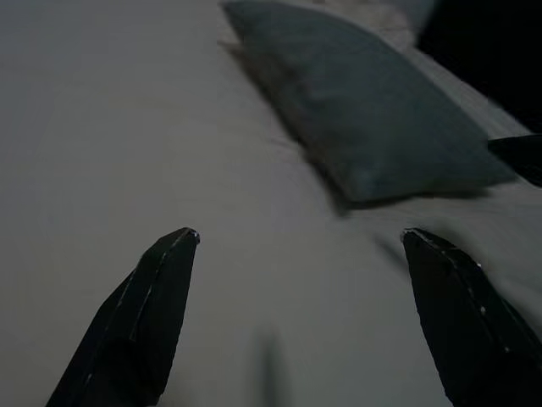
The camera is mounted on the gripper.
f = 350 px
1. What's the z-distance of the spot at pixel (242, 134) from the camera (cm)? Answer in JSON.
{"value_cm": 35.4}
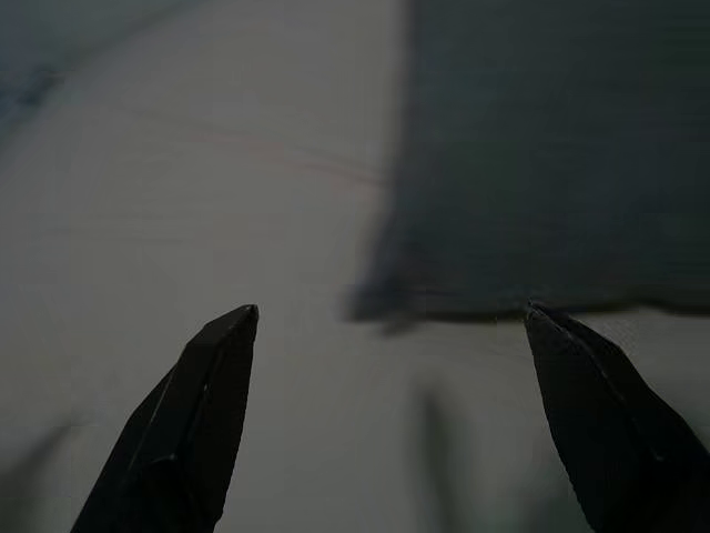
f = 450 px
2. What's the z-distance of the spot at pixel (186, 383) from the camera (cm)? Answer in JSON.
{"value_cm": 7.7}
